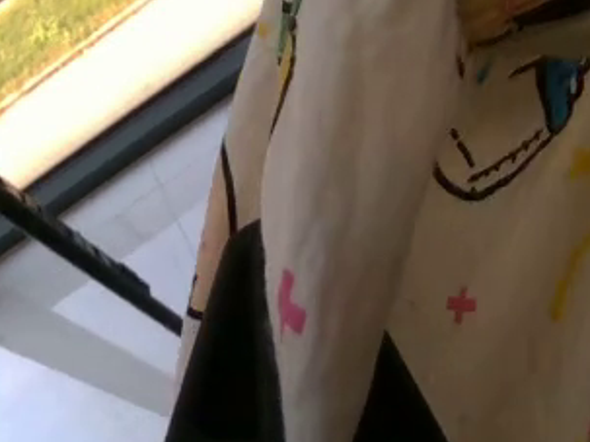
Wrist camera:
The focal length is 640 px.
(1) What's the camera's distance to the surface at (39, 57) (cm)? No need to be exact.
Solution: Looking through the camera, the surface at (39, 57) is about 295cm away.
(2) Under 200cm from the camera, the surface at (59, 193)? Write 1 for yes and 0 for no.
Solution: 1
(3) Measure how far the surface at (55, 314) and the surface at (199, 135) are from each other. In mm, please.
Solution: Measured point to point, the surface at (55, 314) and the surface at (199, 135) are 426mm apart.
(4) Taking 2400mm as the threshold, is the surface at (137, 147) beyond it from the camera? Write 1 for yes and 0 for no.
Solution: 0
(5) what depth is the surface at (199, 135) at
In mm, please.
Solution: The surface at (199, 135) has a depth from the camera of 1193mm.
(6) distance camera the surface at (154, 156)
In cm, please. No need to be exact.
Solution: The distance between the lens and the surface at (154, 156) is 120cm.
